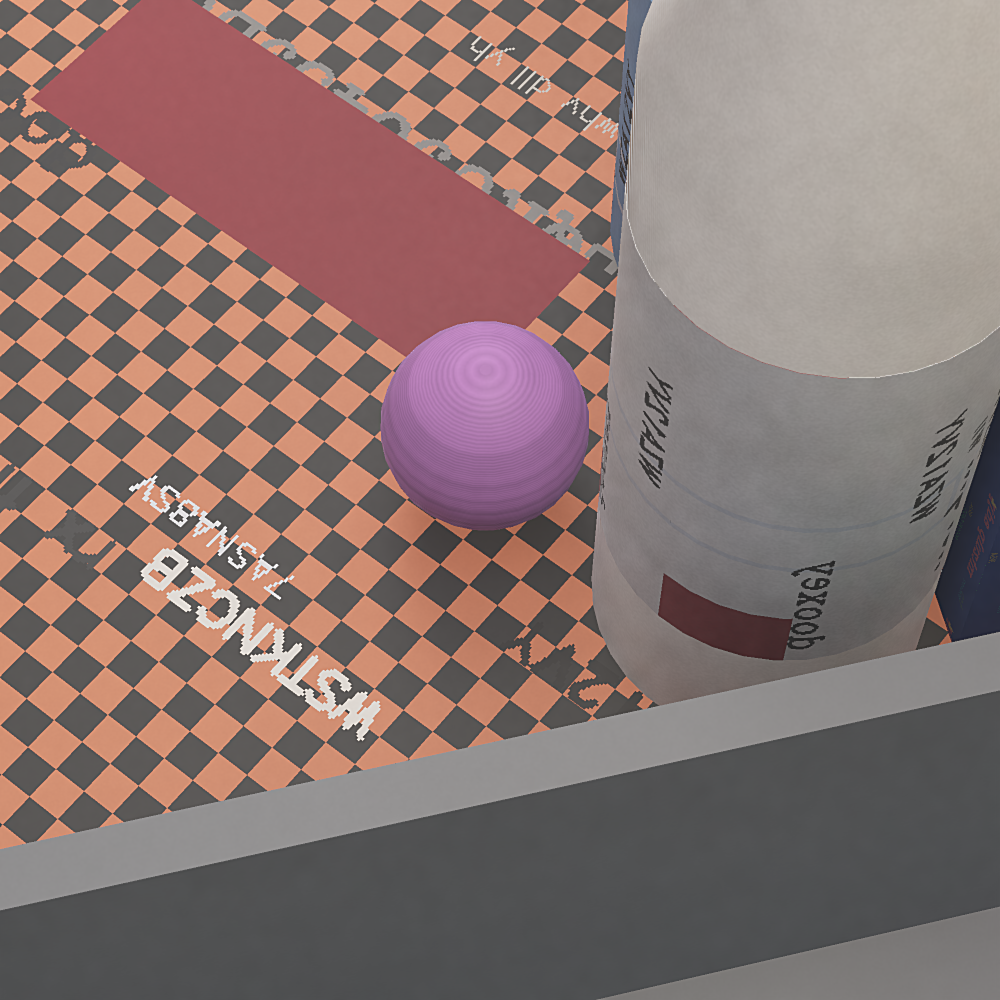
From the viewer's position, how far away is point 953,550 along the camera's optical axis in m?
0.59

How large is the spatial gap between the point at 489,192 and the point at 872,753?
234mm

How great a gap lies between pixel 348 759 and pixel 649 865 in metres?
0.11

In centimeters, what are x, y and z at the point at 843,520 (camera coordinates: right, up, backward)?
(6.5, -0.4, -50.5)

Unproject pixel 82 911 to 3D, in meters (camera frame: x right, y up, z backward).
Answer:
(-0.070, -0.069, -0.452)

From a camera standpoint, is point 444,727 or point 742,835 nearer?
point 742,835

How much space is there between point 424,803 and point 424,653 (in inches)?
5.85

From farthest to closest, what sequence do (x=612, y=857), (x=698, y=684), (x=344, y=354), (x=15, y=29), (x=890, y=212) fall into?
(x=15, y=29) > (x=344, y=354) > (x=698, y=684) > (x=612, y=857) > (x=890, y=212)

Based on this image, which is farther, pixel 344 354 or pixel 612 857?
pixel 344 354

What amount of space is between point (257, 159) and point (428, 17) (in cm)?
6.2

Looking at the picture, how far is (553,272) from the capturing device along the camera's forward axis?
2.139 feet

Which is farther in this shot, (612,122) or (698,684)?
(612,122)

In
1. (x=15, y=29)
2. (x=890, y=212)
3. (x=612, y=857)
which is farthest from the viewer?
(x=15, y=29)

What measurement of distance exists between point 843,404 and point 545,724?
15.0 centimetres

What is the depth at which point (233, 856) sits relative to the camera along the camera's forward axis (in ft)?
1.47

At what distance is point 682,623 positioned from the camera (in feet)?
1.82

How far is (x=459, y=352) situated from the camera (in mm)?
586

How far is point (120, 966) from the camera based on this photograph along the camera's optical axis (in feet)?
1.57

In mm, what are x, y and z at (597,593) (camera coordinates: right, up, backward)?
(22, -21, -597)

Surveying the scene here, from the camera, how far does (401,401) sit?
0.59 metres

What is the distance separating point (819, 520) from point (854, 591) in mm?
33

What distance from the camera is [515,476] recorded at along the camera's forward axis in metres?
0.58

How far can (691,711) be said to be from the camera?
462 millimetres
